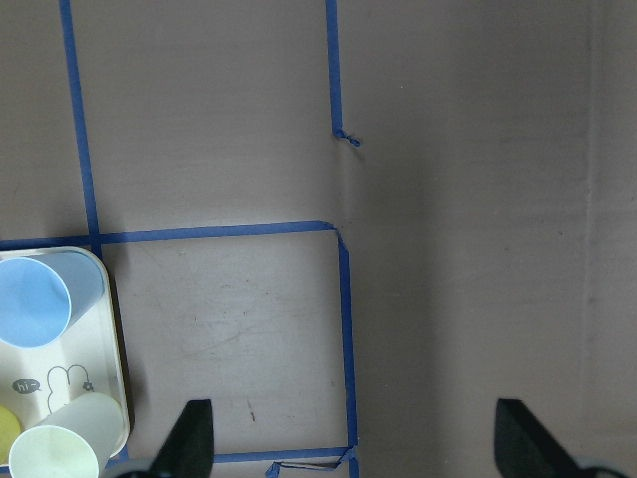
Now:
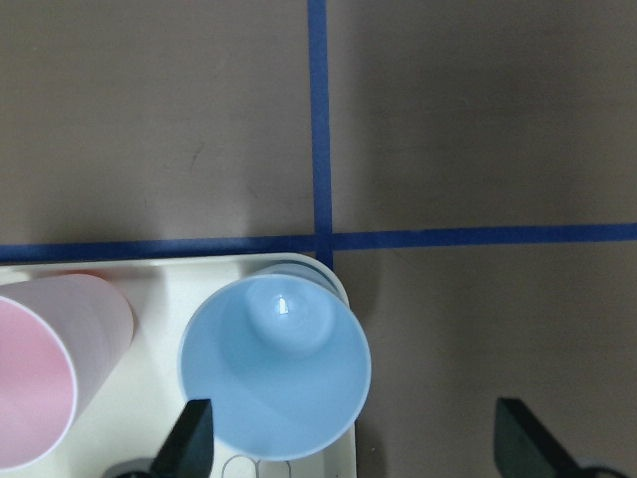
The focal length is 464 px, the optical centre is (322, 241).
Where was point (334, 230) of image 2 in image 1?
[100, 232]
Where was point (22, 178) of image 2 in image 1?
out of view
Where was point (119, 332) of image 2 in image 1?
out of view
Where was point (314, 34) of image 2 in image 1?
[78, 120]
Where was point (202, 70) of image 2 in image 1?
[16, 142]
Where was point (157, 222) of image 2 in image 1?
out of view
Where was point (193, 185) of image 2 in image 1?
[15, 208]
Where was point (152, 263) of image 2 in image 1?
out of view
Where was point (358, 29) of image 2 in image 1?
[103, 116]
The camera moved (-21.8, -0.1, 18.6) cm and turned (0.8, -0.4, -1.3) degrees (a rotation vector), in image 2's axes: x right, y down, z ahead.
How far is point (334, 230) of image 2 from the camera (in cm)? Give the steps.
In image 1: (100, 232)
Lens distortion: small
Corrected for the turn = (100, 232) rotated by (-0.8, 0.4, 1.3) degrees = (104, 234)
Disparity in x = 104 - 334 = -230 px
Pixels from centre = 104 - 322 = -218 px
Depth = (focal length · move right - pixels from centre · move ahead) / disparity = (464 · (-21.8) - (-218) · 18.6) / (-230) = (-10115.2 - (-4054.8)) / (-230) = -6060.4 / (-230) = 26.3 cm
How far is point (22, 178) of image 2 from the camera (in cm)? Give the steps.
In image 1: out of view, so can't triangulate
Depth ≈ 25.7 cm
